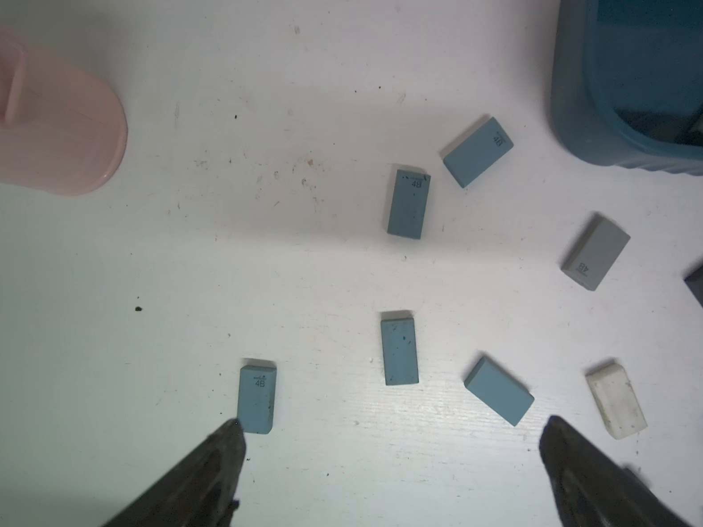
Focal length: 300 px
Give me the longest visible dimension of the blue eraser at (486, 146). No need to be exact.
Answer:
0.05 metres
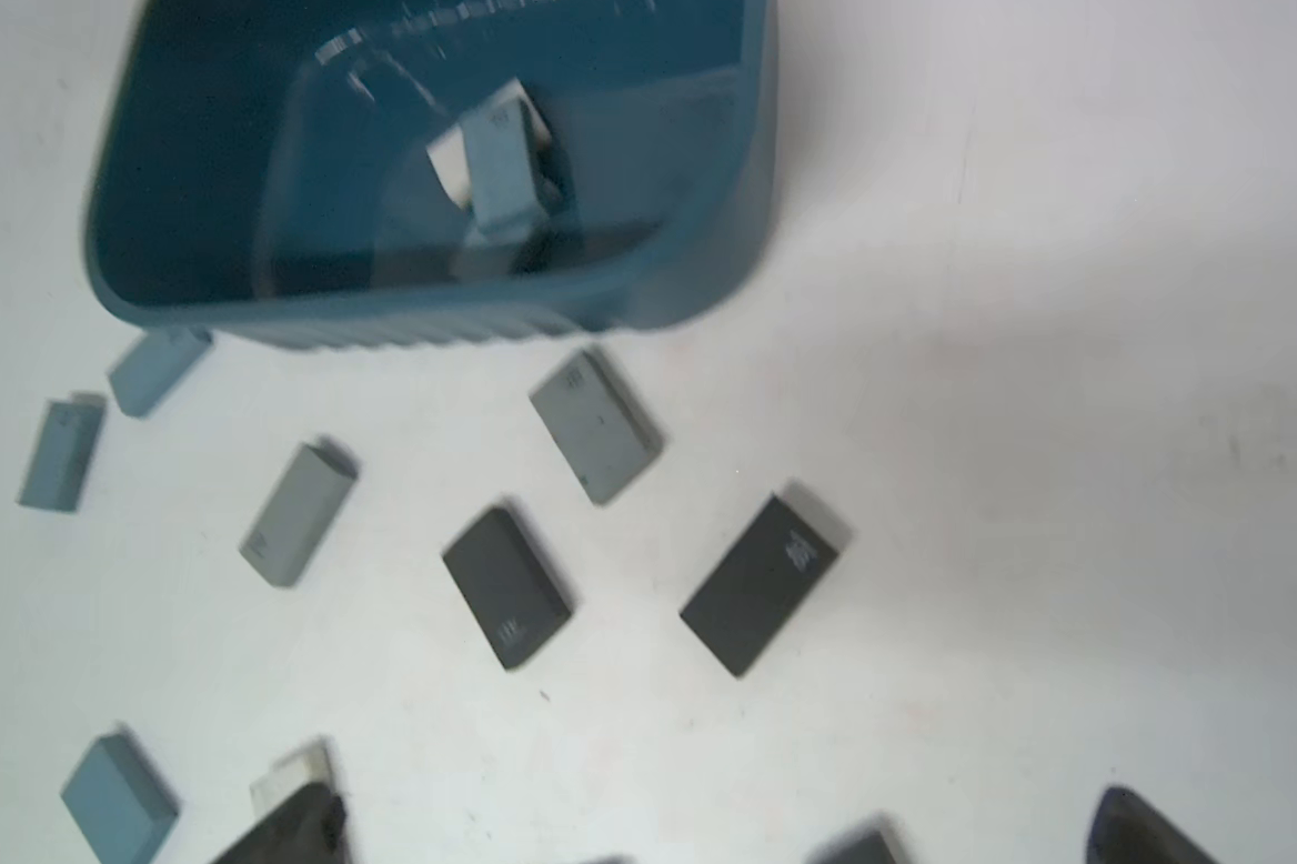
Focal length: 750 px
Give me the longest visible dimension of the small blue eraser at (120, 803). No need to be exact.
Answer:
0.05 metres
